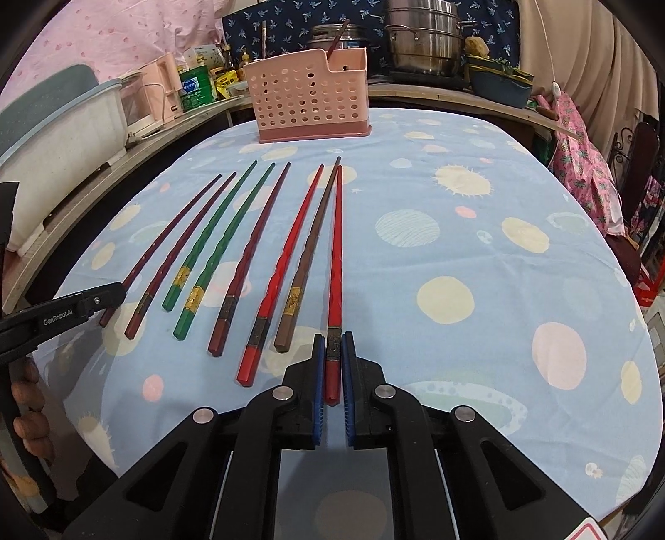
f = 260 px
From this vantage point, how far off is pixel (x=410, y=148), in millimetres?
291 millimetres

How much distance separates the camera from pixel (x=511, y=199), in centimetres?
20.4 centimetres

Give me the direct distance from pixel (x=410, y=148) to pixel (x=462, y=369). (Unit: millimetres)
281 millimetres

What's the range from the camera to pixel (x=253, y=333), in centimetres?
13.7 centimetres

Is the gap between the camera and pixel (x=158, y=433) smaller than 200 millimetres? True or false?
true

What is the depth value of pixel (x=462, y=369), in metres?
0.112 metres

